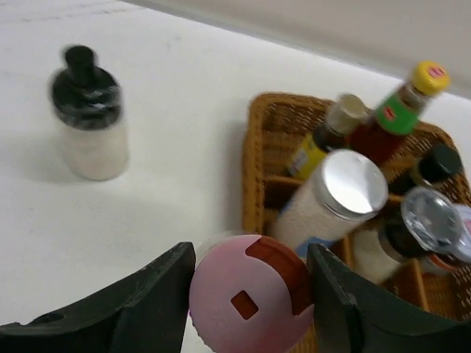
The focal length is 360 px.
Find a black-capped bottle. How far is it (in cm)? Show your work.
Position in the image: (85, 92)
Opposite edges: (58, 118), (122, 107)
Apparent span = √((122 - 58)² + (118 - 107)²) = 65 px
Actual span ≈ 5.2 cm
Distance from the camera = focal length × actual span / apparent span = 360 × 5.2 / 65 = 28.8 cm
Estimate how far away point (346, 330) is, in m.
0.078
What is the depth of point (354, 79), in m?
0.570
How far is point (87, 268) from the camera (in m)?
0.347
